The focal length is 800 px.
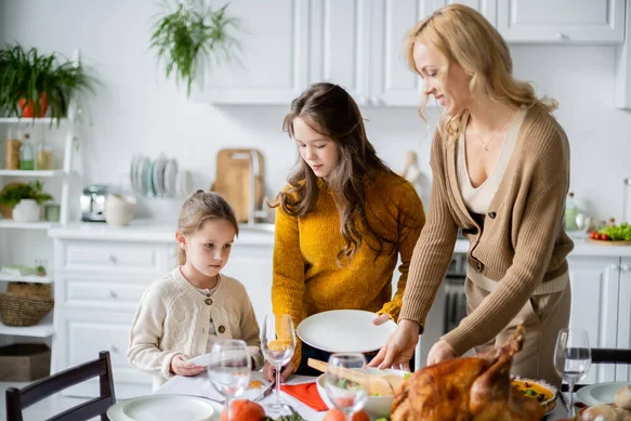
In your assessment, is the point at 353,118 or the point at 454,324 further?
the point at 454,324

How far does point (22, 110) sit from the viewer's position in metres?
4.05

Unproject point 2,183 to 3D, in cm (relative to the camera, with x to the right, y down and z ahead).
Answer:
(-173, -15, 442)

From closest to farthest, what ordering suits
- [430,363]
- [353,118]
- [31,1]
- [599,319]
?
[430,363], [353,118], [599,319], [31,1]

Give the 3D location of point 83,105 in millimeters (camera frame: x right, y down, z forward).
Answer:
(-1258, -570, 4338)

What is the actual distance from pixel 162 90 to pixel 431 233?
2.60 m

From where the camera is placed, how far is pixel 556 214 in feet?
5.82

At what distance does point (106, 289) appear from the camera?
378 centimetres

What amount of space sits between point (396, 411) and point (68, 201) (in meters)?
3.18

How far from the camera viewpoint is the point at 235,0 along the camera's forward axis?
3.83 metres

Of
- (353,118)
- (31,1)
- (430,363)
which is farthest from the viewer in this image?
(31,1)

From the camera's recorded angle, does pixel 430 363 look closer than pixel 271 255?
Yes

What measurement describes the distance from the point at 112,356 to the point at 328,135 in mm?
2082

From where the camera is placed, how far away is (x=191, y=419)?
1.59 meters

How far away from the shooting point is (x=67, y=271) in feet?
12.5

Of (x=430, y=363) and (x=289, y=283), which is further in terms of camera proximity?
(x=289, y=283)

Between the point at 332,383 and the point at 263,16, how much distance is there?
2774 mm

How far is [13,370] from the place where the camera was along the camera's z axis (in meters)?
4.14

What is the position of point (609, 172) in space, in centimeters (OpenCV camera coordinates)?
(149, -19, 404)

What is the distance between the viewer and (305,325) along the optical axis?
2046 mm

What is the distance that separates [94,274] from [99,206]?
0.45m

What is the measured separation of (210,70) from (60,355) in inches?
61.3

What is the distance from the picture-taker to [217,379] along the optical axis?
1431 millimetres
